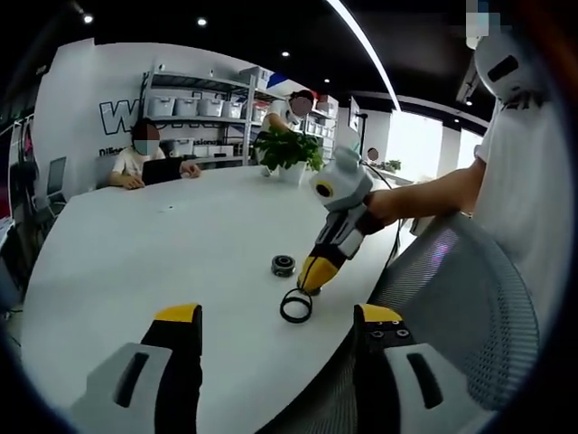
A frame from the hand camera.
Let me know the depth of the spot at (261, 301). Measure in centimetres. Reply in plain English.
The depth of the spot at (261, 301) is 26.2 cm.
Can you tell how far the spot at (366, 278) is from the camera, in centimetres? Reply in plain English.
Relative to the camera, the spot at (366, 278) sits at a depth of 33.3 cm.
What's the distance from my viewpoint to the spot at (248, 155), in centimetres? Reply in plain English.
The distance between the lens and the spot at (248, 155) is 272.6 cm.
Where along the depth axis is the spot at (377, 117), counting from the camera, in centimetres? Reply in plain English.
The distance between the lens and the spot at (377, 117) is 472.9 cm.
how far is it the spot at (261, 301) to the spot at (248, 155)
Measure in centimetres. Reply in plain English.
The distance separating the spot at (261, 301) and the spot at (248, 155) is roughly 273.7 cm.
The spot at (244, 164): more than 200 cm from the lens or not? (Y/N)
Y.
